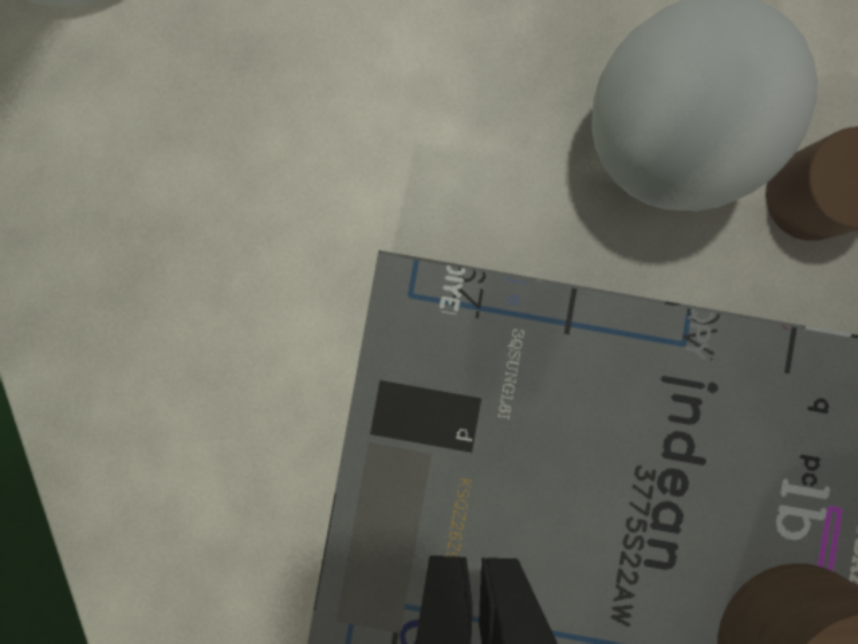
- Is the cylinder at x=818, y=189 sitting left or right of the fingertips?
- Right
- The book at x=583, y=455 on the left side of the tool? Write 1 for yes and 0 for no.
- 0
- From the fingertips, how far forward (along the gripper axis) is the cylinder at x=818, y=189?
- 5.7 centimetres
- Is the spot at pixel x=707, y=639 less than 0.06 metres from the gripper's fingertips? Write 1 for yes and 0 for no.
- 0
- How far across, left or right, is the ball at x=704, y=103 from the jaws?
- 5.5 centimetres to the right
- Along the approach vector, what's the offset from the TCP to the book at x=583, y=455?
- 3.7 centimetres
